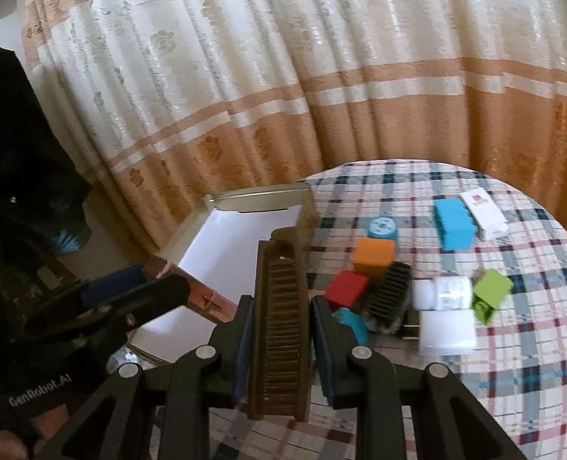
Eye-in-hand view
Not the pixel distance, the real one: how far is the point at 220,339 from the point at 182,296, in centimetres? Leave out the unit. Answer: 5.1
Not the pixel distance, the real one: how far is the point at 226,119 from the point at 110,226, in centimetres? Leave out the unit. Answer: 91.6
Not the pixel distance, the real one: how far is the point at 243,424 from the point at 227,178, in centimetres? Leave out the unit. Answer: 65.5
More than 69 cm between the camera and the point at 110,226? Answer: Yep
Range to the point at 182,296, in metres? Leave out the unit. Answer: 0.125
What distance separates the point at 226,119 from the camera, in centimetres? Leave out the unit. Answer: 66.5
